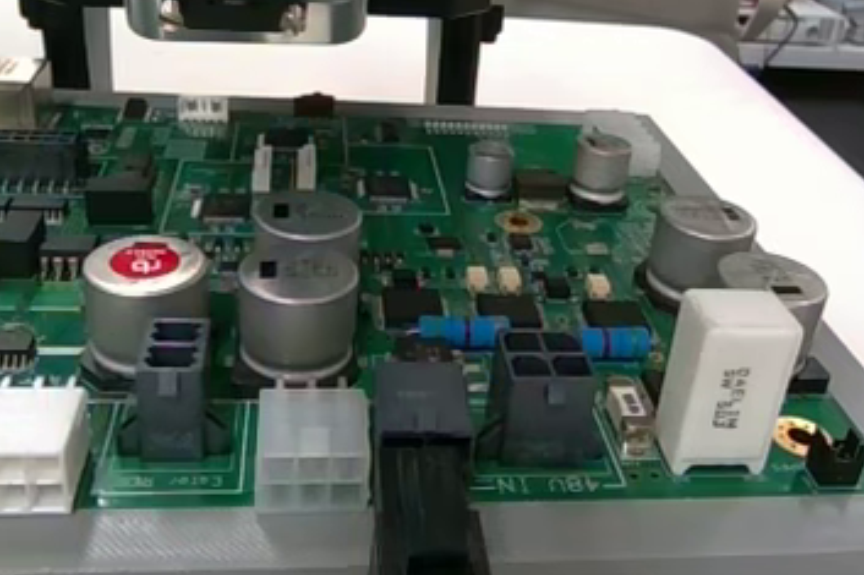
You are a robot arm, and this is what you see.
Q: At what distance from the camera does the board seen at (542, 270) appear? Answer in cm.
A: 17.8cm.
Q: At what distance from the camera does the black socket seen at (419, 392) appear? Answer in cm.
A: 12.3cm.
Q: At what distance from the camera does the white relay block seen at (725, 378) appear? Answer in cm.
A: 12.3cm.
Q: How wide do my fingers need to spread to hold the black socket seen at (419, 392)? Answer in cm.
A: 1.2cm.
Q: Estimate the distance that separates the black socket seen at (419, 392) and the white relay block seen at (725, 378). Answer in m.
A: 0.039m.
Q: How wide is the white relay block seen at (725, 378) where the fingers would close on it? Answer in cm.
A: 1.6cm.
